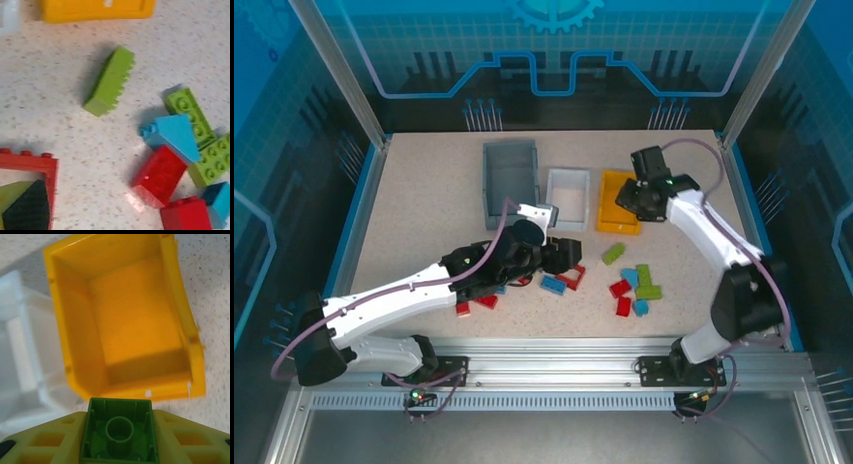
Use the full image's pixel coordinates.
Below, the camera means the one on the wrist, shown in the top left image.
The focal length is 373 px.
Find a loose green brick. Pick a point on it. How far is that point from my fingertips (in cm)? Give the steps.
Where the fingertips would meet: at (157, 201), depth ≈ 9.3 cm
Loose green brick: at (109, 80), depth ≈ 34.1 cm
Ahead = object depth - fingertip depth = 34.1 - 9.3 = 24.8 cm
Right of the fingertips ≈ -4.1 cm
Down from the fingertips ≈ -2.0 cm
Distance = √(ahead² + right² + down²) = √(24.8² + (-4.1)² + (-2.0)²) = 25.2 cm
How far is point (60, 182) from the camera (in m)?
0.313
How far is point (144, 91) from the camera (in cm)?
39.4
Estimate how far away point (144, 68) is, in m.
0.406
